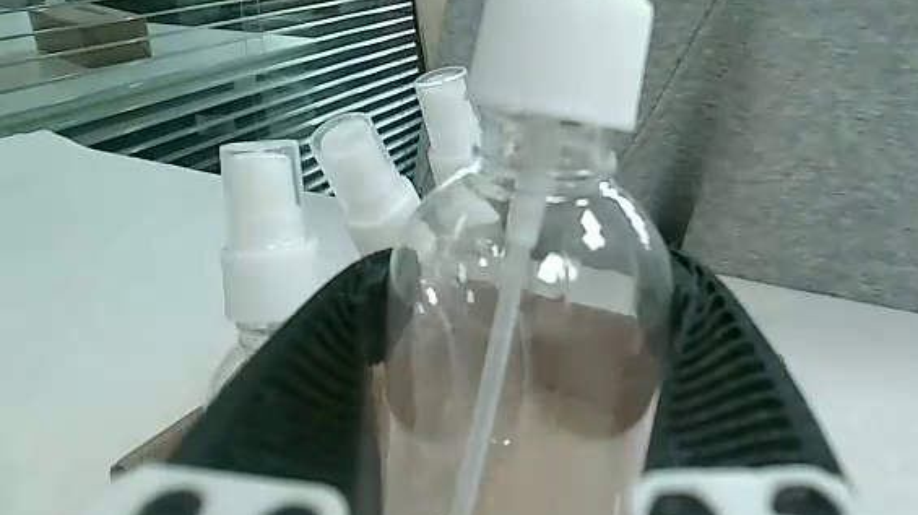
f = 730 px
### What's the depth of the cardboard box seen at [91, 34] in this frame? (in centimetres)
83.6 centimetres

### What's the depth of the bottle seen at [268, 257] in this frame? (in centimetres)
16.5 centimetres

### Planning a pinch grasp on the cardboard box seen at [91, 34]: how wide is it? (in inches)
2.9 inches

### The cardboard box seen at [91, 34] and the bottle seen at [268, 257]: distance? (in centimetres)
82.4 centimetres

